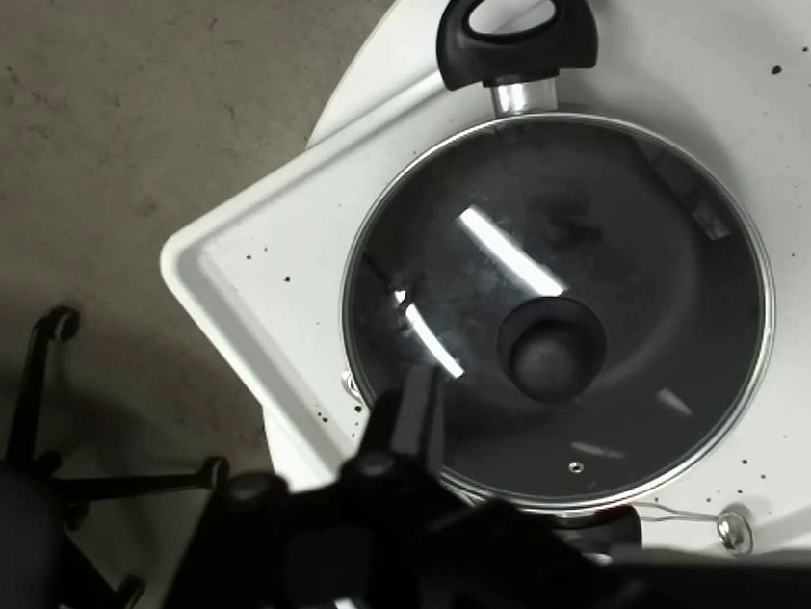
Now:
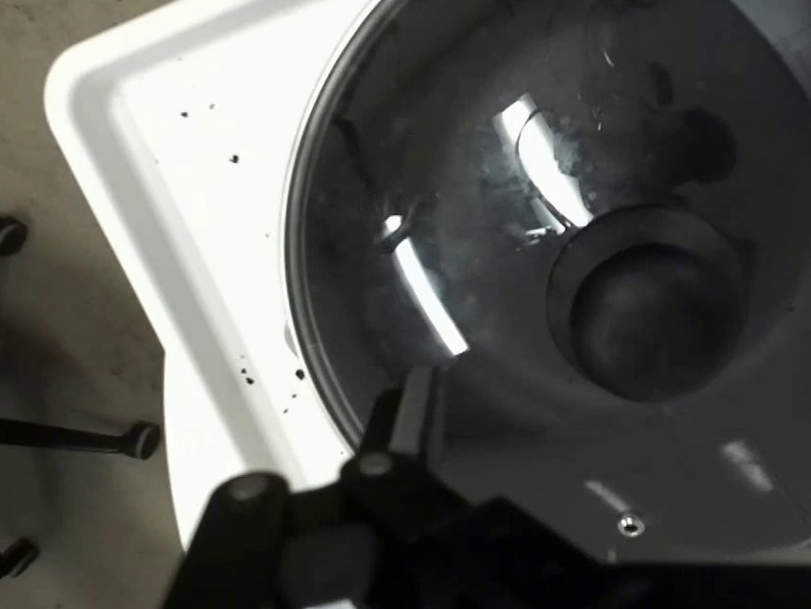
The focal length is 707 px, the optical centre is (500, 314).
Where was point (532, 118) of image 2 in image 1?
[476, 221]
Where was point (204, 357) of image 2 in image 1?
[291, 410]
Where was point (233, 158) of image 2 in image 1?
[286, 278]
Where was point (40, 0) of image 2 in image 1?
[51, 119]
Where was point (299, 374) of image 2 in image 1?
[357, 409]
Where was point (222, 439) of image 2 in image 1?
[315, 462]
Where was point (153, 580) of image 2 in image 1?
hidden
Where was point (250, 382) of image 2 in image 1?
[325, 420]
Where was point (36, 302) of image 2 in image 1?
[99, 374]
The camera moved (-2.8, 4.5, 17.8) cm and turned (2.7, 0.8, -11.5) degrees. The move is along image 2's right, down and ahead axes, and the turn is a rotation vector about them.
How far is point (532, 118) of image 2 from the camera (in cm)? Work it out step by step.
Same point in image 1: (476, 221)
Lens distortion: small
Without the rotation = (476, 221) rotated by (-2.7, -0.8, 11.5) degrees = (482, 251)
Shift in y = 251 - 118 = 133 px
Pixels from centre = 251 - 314 = -63 px
Depth = (focal length × move down - pixels from centre × move ahead) / shift = (707 × 4.5 - (-63) × 17.8) / 133 = (3181.5 - (-1121.4)) / 133 = 4302.9 / 133 = 32.4 cm
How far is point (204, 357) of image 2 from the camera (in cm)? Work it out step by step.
Same point in image 1: (291, 410)
Lens distortion: small
Without the rotation = (291, 410) rotated by (-2.7, -0.8, 11.5) degrees = (260, 399)
Shift in x = 260 - 204 = 56 px
Pixels from centre = 260 - 500 = -240 px
Depth = (focal length × move right - pixels from centre × move ahead) / shift = (707 × (-2.8) - (-240) × 17.8) / 56 = (-1979.6 - (-4272)) / 56 = 2292.4 / 56 = 40.9 cm
